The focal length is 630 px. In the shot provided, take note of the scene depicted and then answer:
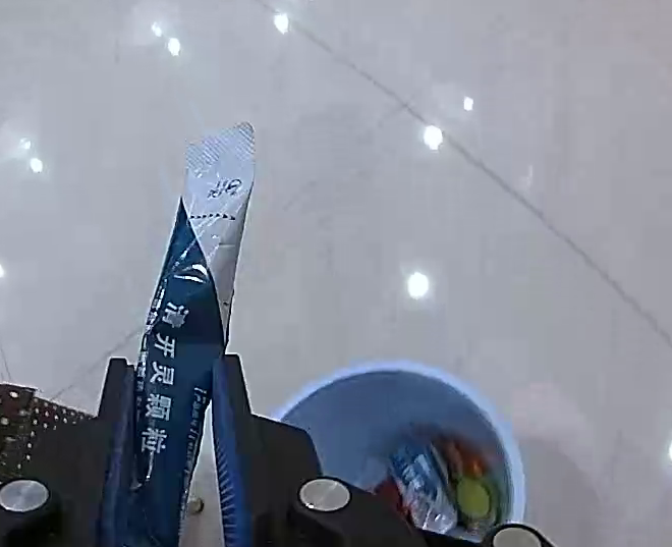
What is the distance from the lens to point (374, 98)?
1.081 m

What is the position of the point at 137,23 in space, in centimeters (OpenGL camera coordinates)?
(-45.6, 60.1, -137.7)

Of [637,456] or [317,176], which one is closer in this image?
[637,456]

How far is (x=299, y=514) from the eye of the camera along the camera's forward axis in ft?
0.279

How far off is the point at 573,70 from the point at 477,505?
27.68 inches

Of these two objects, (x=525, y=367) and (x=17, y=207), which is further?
(x=17, y=207)

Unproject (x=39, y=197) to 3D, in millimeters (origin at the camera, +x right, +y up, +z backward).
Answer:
(-624, 160, -1226)

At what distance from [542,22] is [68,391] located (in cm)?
106.3

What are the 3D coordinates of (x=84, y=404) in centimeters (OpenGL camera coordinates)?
(-41.2, -22.7, -98.4)

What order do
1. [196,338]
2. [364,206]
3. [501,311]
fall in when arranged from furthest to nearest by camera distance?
[364,206], [501,311], [196,338]

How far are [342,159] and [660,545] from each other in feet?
2.533

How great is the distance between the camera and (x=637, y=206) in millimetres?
868

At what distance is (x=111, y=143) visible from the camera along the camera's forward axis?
122.4 centimetres

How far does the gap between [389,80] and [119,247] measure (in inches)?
22.58

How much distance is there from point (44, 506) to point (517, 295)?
848mm

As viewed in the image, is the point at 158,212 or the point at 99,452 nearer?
the point at 99,452

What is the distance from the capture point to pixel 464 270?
909 millimetres

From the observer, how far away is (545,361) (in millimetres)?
824

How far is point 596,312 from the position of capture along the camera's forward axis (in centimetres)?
82.8

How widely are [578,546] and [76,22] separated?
5.228 ft

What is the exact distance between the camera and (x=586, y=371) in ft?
2.628

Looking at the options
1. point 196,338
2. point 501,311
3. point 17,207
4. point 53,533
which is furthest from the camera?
point 17,207

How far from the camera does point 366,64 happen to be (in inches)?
43.98
